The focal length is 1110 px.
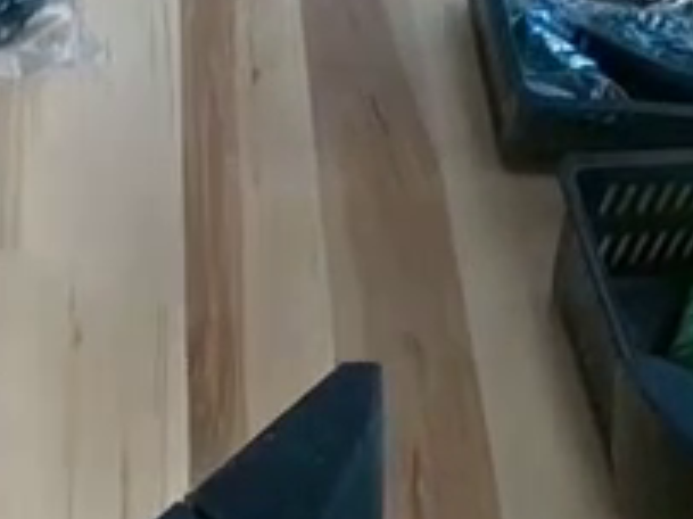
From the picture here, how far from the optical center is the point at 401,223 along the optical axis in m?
0.364

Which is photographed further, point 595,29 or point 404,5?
point 404,5

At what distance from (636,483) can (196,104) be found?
296 mm

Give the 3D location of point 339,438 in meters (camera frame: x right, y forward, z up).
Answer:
(0.000, 0.086, -0.014)

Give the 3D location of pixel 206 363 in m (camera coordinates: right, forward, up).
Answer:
(-0.040, 0.324, -0.030)

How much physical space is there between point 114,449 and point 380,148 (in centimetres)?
13.8

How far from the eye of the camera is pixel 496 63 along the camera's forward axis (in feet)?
1.212

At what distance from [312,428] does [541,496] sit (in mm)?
249

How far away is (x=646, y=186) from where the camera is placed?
334 millimetres

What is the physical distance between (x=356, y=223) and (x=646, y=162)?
3.72 inches

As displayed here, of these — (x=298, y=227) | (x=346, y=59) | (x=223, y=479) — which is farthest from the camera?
(x=346, y=59)

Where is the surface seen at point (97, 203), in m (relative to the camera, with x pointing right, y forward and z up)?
(-0.076, 0.345, 0.018)

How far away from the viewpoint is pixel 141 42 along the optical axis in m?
0.383

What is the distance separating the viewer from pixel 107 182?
35.0 cm

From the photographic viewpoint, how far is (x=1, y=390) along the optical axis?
1.011 feet

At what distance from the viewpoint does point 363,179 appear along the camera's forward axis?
1.218ft

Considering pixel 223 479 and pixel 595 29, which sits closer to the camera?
pixel 223 479

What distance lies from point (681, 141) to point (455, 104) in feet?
0.283

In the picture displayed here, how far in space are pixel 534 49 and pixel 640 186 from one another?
0.061 m

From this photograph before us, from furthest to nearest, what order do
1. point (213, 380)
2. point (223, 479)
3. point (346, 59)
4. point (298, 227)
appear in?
point (346, 59) → point (298, 227) → point (213, 380) → point (223, 479)

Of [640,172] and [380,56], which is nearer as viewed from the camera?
[640,172]

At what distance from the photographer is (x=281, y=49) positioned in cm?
39.4

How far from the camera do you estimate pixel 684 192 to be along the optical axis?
34.2cm
